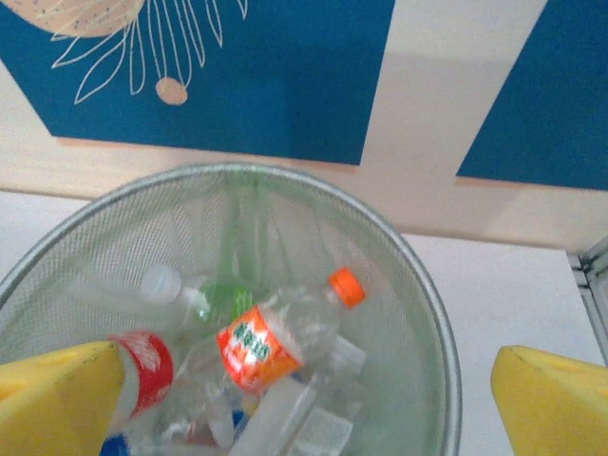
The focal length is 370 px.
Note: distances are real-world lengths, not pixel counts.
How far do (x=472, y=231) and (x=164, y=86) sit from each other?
0.47 meters

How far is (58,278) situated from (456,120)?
402 millimetres

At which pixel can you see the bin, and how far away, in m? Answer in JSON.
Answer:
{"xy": [432, 313], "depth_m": 0.211}

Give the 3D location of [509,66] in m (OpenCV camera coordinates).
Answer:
(0.200, -0.156, 0.356)

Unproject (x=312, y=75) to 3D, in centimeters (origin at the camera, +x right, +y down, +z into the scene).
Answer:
(1.0, -15.9, 38.8)

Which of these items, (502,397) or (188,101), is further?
(188,101)

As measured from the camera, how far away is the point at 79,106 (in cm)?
45.4

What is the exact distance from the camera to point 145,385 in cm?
24.4

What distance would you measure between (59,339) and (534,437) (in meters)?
0.27

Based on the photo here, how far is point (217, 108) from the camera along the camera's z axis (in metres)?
0.43

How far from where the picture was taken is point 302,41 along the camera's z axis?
35.9 cm

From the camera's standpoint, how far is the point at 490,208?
0.53 metres

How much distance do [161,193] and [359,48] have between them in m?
0.23

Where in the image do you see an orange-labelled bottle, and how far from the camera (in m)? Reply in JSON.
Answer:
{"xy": [261, 347], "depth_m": 0.262}

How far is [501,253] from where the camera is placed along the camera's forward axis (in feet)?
1.86

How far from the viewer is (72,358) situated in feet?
0.26

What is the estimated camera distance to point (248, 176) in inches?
10.68

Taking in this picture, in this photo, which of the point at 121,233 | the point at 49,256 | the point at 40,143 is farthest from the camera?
the point at 40,143

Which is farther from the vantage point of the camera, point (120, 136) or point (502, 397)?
point (120, 136)
